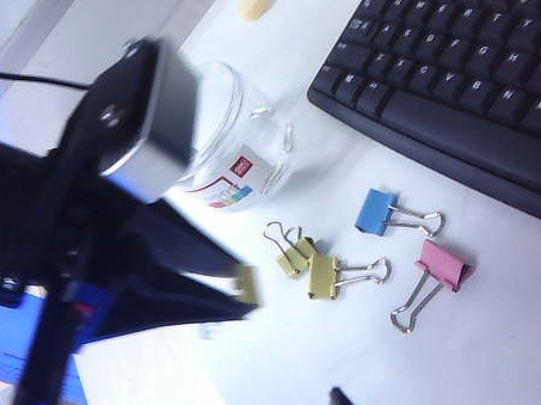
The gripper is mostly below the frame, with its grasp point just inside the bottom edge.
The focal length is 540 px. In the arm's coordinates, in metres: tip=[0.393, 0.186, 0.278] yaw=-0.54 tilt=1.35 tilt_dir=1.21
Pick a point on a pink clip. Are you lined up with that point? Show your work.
Pink clip: pixel (436, 262)
Going straight down, the gripper lands: below the picture
Gap right in the picture: about 0.004 m
Gap up in the picture: about 0.126 m
Picture right, in the arm's axes = (cos(yaw), sin(yaw)) = (cos(-0.54), sin(-0.54)) = (0.858, -0.514)
Picture up, in the arm's axes = (-sin(yaw), cos(yaw)) = (0.514, 0.858)
Move = gap right * picture right + gap up * picture up = 0.004 * (0.858, -0.514) + 0.126 * (0.514, 0.858) = (0.068, 0.106) m
Goal = tip + move = (0.393, 0.186) + (0.068, 0.106) = (0.461, 0.292) m
Distance to move = sqrt(0.068^2 + 0.106^2) = 0.126 m
Lined up (within 0.02 m)? 0.126 >= 0.02, so no
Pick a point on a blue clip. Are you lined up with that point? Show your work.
Blue clip: pixel (373, 220)
Going straight down, the gripper lands: below the picture
Gap right in the picture: about -0.023 m
Gap up in the picture: about 0.166 m
Picture right, in the arm's axes = (cos(yaw), sin(yaw)) = (cos(-0.54), sin(-0.54)) = (0.858, -0.514)
Picture up, in the arm's axes = (-sin(yaw), cos(yaw)) = (0.514, 0.858)
Move = gap right * picture right + gap up * picture up = -0.023 * (0.858, -0.514) + 0.166 * (0.514, 0.858) = (0.066, 0.154) m
Goal = tip + move = (0.393, 0.186) + (0.066, 0.154) = (0.459, 0.340) m
Distance to move = sqrt(0.066^2 + 0.154^2) = 0.168 m
Lined up (within 0.02 m)? 0.168 >= 0.02, so no
